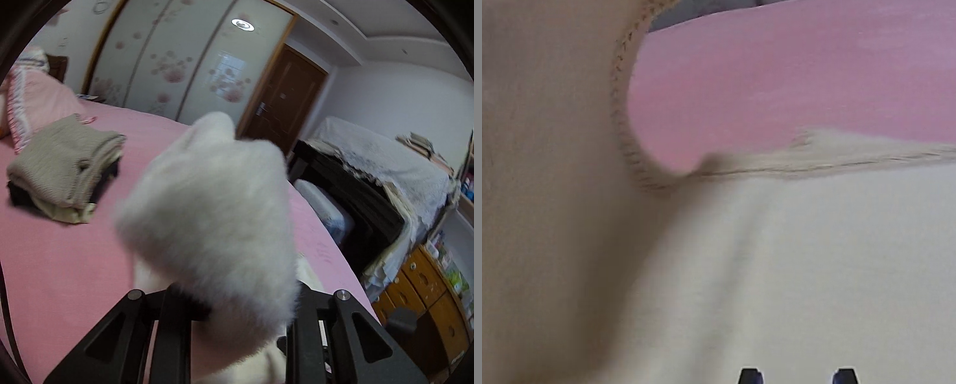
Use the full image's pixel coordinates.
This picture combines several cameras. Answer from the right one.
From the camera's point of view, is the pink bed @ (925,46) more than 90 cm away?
no
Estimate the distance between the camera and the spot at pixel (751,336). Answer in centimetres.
19.1 cm
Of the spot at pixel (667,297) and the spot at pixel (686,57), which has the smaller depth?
the spot at pixel (667,297)
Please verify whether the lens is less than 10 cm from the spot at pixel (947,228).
no
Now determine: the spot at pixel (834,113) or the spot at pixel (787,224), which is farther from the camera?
the spot at pixel (834,113)
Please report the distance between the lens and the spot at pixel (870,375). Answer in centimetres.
15.1 cm
